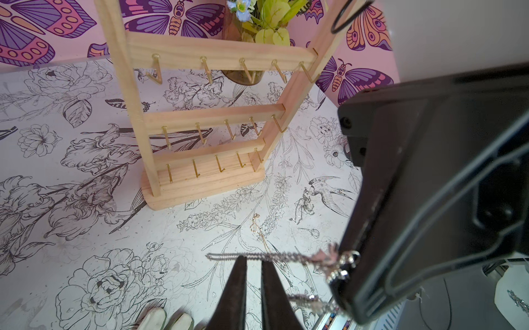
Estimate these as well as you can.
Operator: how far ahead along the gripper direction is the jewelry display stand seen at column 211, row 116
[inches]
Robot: 7.3 inches
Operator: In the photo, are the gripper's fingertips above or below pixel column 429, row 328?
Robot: above
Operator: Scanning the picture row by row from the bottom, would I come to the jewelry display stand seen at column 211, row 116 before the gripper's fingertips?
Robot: no
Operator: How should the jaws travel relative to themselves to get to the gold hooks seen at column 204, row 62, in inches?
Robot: left: 1.9 inches; up: 3.5 inches; forward: 5.2 inches
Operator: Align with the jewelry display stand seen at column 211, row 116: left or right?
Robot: left
